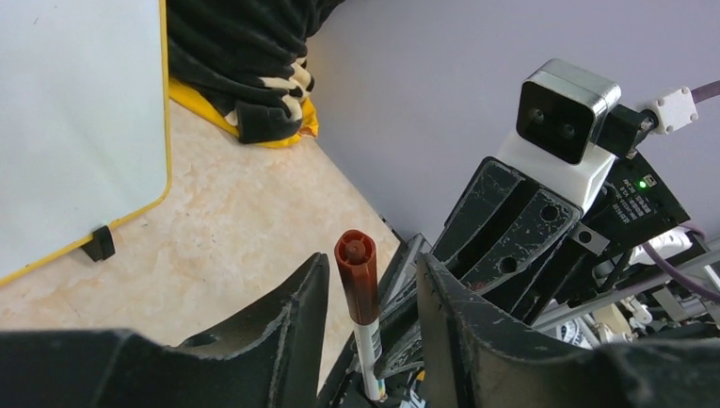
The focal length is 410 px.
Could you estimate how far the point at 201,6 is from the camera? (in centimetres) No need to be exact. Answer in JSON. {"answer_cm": 50}
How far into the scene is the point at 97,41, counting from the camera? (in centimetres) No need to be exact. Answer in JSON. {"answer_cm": 31}
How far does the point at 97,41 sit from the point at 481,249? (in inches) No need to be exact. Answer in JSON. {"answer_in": 12}
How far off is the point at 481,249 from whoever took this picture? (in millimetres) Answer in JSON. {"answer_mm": 210}
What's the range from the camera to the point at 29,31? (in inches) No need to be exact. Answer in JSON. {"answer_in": 10}
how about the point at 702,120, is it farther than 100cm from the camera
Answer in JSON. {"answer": false}
